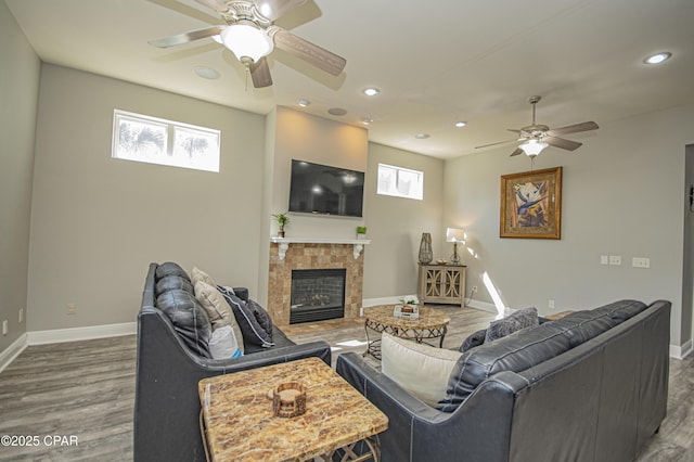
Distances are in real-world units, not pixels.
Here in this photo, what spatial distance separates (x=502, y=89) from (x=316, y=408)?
384 centimetres

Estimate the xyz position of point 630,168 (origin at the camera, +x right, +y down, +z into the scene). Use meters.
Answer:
(3.77, -0.83, 4.21)

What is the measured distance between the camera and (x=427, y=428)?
113 centimetres

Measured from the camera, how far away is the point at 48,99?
11.4 feet

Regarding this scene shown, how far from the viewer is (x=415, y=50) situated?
9.61 ft

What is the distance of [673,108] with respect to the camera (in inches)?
152

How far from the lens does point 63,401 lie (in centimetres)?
237

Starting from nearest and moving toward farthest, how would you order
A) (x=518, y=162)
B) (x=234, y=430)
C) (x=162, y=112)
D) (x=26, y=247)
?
(x=234, y=430)
(x=26, y=247)
(x=162, y=112)
(x=518, y=162)

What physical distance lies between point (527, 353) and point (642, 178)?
4.44m

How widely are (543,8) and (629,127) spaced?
9.97 ft

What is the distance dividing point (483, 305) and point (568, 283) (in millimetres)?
1550

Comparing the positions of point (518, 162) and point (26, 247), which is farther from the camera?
point (518, 162)

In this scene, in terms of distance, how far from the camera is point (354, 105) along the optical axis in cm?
424

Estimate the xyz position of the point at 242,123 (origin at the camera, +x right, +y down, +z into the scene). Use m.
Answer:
(-1.53, -1.57, 4.61)

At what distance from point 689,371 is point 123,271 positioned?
6.42 m

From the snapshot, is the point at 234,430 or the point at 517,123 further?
the point at 517,123

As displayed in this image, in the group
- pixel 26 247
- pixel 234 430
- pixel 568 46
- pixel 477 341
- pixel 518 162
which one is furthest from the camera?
pixel 518 162

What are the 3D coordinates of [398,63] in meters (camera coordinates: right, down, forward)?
(0.51, -1.67, 3.16)

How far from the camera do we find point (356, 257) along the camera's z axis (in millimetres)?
5078

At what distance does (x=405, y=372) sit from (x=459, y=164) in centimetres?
590

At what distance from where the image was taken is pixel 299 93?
12.9 ft

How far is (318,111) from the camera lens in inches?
177

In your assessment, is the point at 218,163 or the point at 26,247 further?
the point at 218,163
